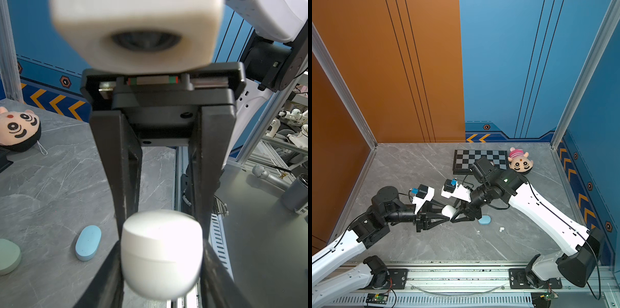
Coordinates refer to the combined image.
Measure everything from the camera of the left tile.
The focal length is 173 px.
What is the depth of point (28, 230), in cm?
34.6
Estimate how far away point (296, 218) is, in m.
0.59
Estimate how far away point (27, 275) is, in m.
0.29
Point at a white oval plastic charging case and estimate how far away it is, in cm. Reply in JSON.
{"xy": [161, 253], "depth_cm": 7.0}
